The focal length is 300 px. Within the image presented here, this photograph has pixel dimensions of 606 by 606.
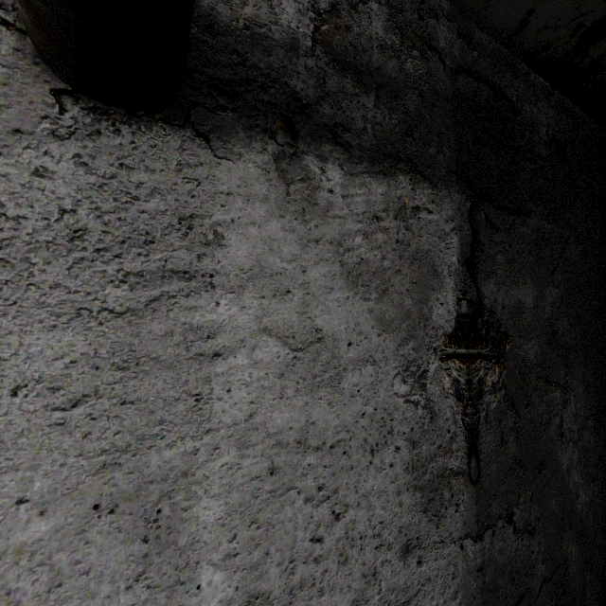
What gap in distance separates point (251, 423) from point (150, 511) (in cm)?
50

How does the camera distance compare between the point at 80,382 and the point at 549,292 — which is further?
the point at 549,292

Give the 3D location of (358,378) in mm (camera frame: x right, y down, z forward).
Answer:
(316, 429, 1728)

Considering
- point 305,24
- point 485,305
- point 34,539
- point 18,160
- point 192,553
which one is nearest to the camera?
point 34,539

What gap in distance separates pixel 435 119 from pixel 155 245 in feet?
7.55

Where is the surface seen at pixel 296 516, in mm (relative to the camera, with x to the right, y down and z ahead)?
(-30, 1029, 1460)

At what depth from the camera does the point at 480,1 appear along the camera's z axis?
2658 mm

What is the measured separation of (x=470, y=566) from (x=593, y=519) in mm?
1736

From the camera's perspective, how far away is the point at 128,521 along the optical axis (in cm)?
115

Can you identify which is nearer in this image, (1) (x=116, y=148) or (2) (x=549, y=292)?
(1) (x=116, y=148)

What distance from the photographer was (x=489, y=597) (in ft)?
6.55

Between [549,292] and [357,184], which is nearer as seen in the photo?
[357,184]

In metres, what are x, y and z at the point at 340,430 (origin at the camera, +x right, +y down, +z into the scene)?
(0.20, 0.69, 1.63)

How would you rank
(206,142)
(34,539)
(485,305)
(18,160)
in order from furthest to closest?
1. (485,305)
2. (206,142)
3. (18,160)
4. (34,539)

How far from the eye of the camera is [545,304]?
9.21 feet

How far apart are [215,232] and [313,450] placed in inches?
46.9

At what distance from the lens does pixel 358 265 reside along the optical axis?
6.00 ft

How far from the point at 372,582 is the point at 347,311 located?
1.44m

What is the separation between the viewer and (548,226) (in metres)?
3.02

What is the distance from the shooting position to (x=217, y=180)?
1483mm

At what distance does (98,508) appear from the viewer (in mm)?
1116

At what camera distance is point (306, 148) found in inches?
69.2

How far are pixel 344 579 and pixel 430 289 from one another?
174 centimetres
